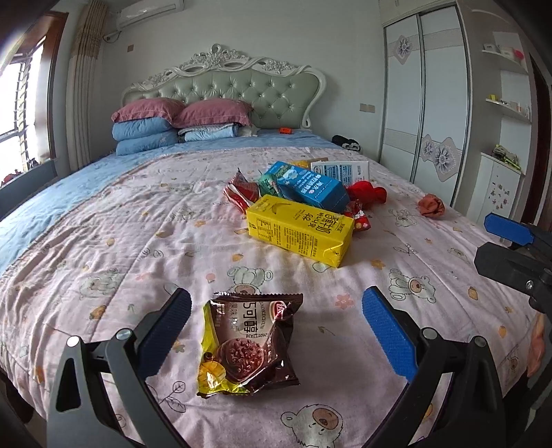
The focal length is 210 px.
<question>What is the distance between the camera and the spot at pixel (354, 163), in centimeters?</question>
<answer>35.9 cm</answer>
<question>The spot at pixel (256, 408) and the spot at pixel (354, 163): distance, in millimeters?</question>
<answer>384 mm</answer>
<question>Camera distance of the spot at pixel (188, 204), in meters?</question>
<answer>0.364 m</answer>
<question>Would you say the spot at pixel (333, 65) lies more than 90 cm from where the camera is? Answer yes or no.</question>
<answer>yes</answer>
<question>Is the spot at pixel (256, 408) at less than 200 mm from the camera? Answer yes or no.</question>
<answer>yes</answer>
